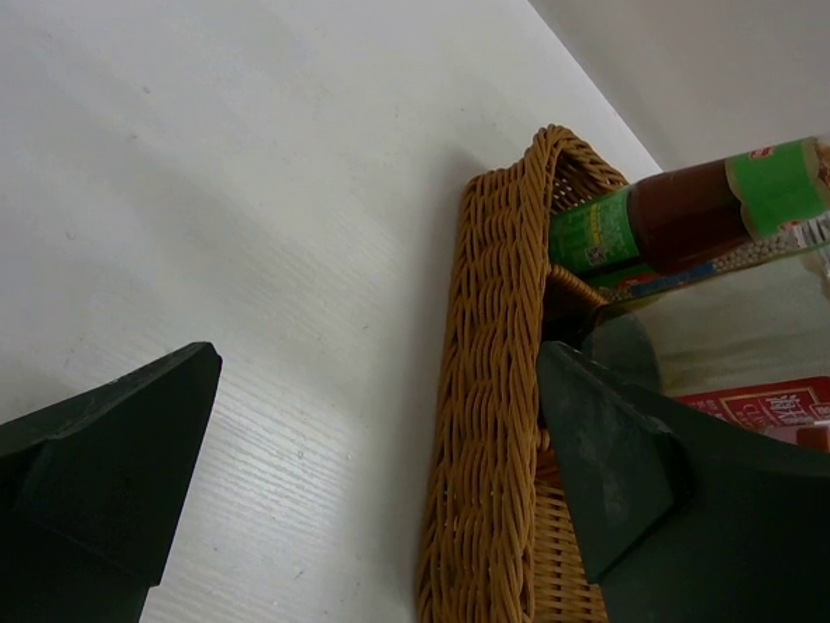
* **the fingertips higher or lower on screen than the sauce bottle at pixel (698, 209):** lower
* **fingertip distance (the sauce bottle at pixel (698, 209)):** 19.0 centimetres
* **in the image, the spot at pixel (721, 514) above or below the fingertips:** below
